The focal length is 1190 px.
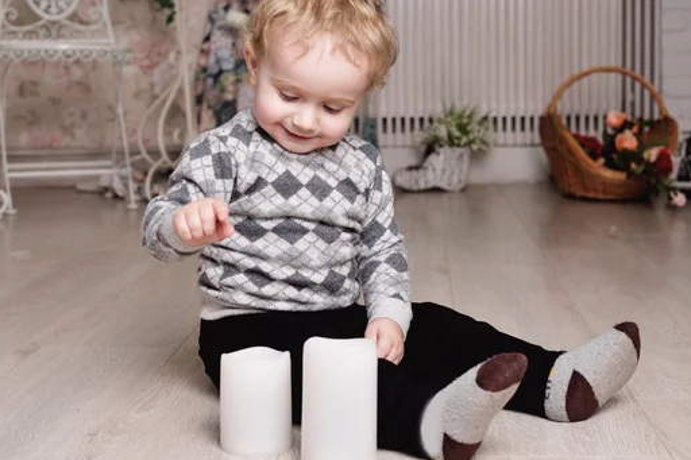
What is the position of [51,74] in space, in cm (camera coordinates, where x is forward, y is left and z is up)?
(448, 111, 59)

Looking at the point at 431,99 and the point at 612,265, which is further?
the point at 431,99

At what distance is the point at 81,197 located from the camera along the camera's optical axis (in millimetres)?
4146

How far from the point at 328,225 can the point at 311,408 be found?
1.16ft

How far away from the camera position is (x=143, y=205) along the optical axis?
12.9 feet

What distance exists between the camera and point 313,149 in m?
1.52

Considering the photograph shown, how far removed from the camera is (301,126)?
144cm

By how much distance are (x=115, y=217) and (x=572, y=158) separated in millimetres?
1516

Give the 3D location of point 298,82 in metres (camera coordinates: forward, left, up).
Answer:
(1.40, 0.05, 0.17)

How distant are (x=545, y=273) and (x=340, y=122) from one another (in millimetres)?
1177

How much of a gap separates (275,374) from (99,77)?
3.41 meters

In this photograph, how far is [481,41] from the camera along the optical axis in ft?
14.8

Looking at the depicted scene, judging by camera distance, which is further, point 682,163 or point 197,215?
point 682,163

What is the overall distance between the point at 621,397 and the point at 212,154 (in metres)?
0.61

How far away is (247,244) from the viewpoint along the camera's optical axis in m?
1.51

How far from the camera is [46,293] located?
2345 millimetres

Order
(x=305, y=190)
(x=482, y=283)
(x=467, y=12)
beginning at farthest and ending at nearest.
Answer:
(x=467, y=12) > (x=482, y=283) > (x=305, y=190)

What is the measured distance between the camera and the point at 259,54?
146cm

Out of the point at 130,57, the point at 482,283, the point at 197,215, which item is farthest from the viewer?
the point at 130,57

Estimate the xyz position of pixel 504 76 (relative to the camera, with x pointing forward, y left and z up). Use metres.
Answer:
(4.52, -0.60, 0.58)

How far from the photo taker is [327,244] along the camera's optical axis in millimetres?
1537

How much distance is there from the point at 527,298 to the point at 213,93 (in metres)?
2.20
